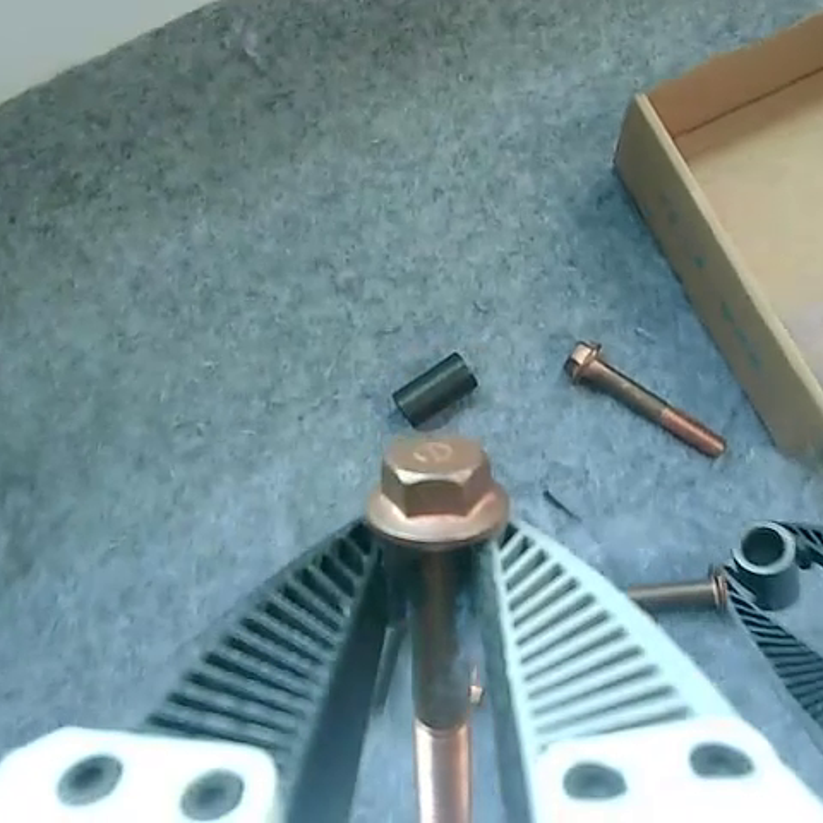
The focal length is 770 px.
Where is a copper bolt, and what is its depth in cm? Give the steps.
Location: (585, 364)
Edges: (571, 351), (711, 456)
Size in pixels = √((711 - 571)² + (456 - 351)²) = 175 px
Real size ≈ 7.3 cm
Depth = focal length × real size / size in pixels = 770 × 7.3 / 175 = 32.1 cm
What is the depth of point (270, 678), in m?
0.090
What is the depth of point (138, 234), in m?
0.372
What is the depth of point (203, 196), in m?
0.374
